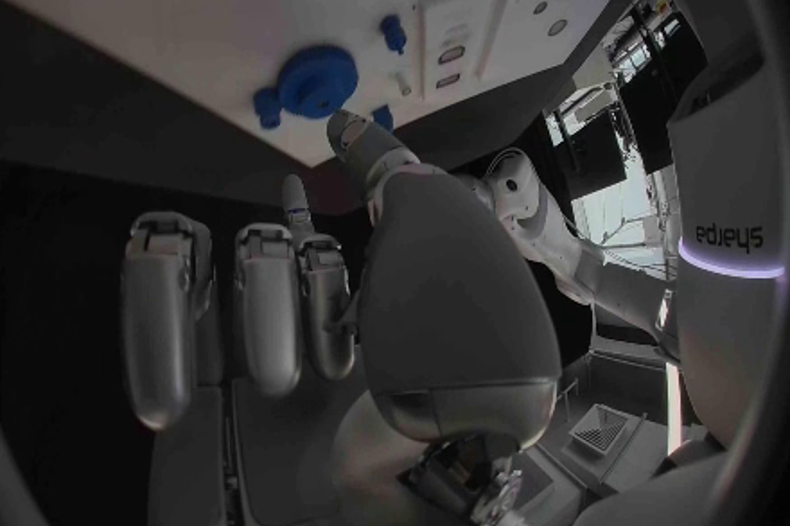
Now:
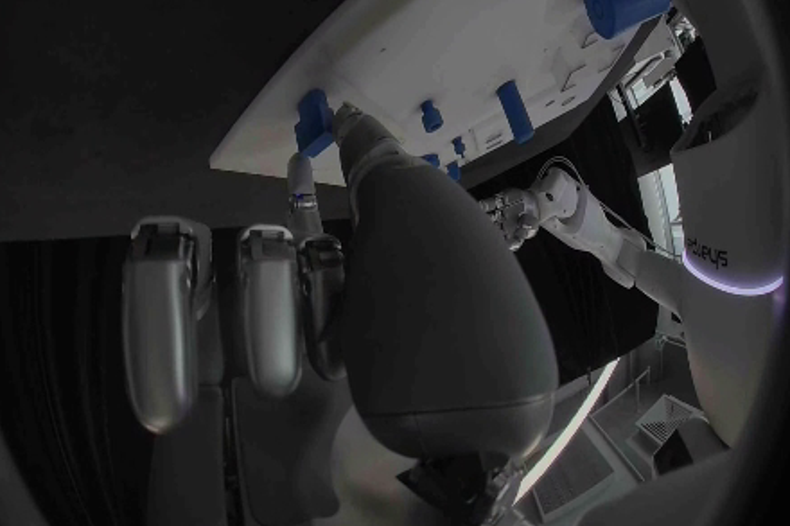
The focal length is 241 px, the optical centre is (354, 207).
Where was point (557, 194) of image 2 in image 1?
[522, 183]
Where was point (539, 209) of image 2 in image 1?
[495, 203]
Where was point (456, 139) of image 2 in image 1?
[390, 17]
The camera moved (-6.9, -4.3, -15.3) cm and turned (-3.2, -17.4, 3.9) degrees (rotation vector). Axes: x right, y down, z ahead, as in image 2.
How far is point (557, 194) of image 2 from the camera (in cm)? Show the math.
In image 1: (522, 183)
Lens distortion: too large to triangulate
Depth ≈ 37.0 cm
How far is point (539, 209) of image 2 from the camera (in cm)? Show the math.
In image 1: (495, 203)
Lens distortion: too large to triangulate
Depth ≈ 40.4 cm
